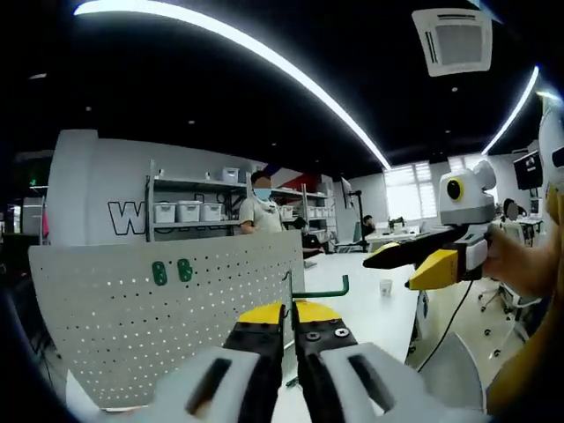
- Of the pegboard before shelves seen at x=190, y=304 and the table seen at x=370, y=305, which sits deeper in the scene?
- the table
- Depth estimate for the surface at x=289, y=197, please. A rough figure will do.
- about 426 cm
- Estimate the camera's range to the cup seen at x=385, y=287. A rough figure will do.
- about 73 cm
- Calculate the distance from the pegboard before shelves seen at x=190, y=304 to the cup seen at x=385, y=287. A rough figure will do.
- about 79 cm
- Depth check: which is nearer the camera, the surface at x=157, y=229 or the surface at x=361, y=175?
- the surface at x=157, y=229
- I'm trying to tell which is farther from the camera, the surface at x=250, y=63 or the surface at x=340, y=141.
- the surface at x=340, y=141
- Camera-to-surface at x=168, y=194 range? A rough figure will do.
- about 242 cm
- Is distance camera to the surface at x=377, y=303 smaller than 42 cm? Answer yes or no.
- no
